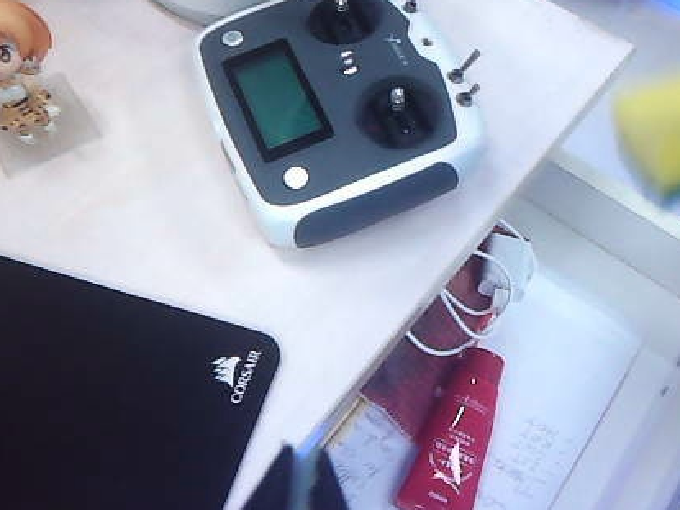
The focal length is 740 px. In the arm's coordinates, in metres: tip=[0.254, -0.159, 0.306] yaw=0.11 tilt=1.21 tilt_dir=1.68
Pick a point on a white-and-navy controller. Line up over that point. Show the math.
White-and-navy controller: pixel (338, 104)
Going straight down, the gripper lands: below the picture
Offset right in the picture ~ -0.014 m
Offset up in the picture ~ 0.279 m
Picture right, in the arm's axes = (cos(yaw), sin(yaw)) = (cos(0.11), sin(0.11)) = (0.994, 0.110)
Picture up, in the arm's axes = (-sin(yaw), cos(yaw)) = (-0.110, 0.994)
Move = offset right * picture right + offset up * picture up = -0.014 * (0.994, 0.110) + 0.279 * (-0.110, 0.994) = (-0.045, 0.276) m
New position = tip + move = (0.254, -0.159) + (-0.045, 0.276) = (0.209, 0.117) m
Length of the move = sqrt((-0.045)**2 + 0.276**2) = 0.280 m
Lined up already (within 0.02 m)? 0.280 >= 0.02, so no
